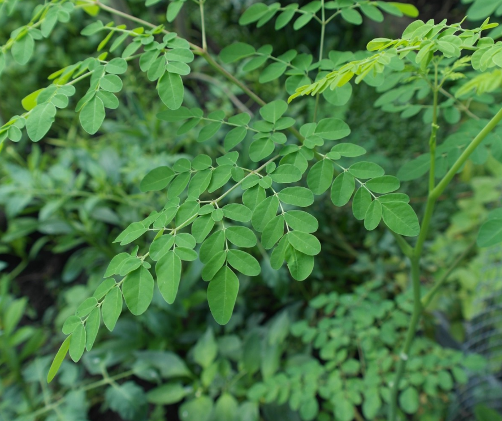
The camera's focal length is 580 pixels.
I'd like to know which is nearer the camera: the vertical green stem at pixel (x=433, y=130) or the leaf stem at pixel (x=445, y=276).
vertical green stem
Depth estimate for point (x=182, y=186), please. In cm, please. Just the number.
25.6
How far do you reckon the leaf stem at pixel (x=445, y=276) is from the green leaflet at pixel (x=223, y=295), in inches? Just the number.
5.4
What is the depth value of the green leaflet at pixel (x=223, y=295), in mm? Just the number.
223
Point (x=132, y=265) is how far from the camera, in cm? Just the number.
22.3
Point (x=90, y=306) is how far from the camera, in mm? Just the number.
227
